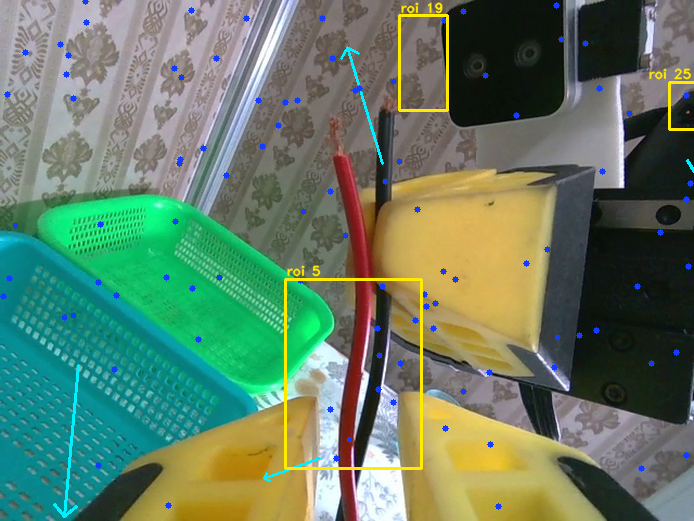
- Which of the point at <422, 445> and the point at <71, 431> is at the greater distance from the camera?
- the point at <71, 431>
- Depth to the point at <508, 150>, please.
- 16.0 cm
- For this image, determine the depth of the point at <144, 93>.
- 58.7 cm
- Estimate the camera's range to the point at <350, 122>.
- 71.7 cm
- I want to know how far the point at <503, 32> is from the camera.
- 13.9 cm
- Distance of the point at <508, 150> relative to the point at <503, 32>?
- 4.1 cm
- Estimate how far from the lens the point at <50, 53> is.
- 44.8 cm
